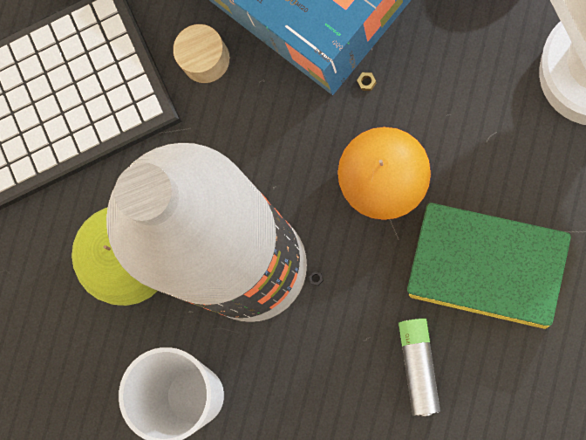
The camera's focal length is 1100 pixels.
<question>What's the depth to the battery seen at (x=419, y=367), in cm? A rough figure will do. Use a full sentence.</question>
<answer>The picture puts the battery seen at (x=419, y=367) at a depth of 81 cm.</answer>
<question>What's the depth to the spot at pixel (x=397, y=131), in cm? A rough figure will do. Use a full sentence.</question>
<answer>The picture puts the spot at pixel (x=397, y=131) at a depth of 81 cm.</answer>
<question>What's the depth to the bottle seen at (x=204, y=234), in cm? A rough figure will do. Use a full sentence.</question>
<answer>The picture puts the bottle seen at (x=204, y=234) at a depth of 60 cm.</answer>
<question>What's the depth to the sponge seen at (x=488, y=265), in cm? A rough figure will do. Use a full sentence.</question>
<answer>The picture puts the sponge seen at (x=488, y=265) at a depth of 80 cm.</answer>
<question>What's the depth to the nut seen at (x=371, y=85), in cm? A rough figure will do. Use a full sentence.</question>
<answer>The picture puts the nut seen at (x=371, y=85) at a depth of 87 cm.</answer>
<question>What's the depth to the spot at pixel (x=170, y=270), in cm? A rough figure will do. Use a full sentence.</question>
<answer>The picture puts the spot at pixel (x=170, y=270) at a depth of 61 cm.</answer>
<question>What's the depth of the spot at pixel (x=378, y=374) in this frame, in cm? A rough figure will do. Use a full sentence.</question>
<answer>The estimated depth of the spot at pixel (x=378, y=374) from the camera is 84 cm.</answer>
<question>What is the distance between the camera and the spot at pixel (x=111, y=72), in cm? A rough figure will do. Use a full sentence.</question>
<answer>The camera sees the spot at pixel (x=111, y=72) at a depth of 89 cm.</answer>
